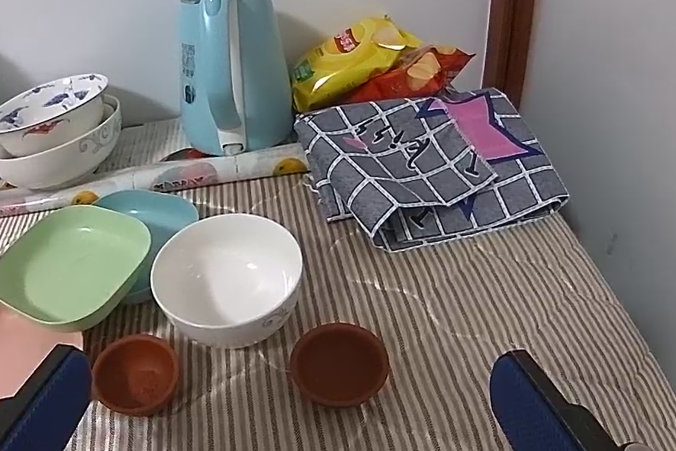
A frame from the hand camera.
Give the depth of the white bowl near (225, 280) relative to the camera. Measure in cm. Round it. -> approx. 41 cm
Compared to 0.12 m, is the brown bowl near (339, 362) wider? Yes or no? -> no
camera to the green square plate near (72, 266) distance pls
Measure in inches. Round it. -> approx. 16 in
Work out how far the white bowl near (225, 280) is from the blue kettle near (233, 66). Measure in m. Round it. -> approx. 0.23 m
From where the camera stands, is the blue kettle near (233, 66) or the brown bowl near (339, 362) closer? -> the brown bowl
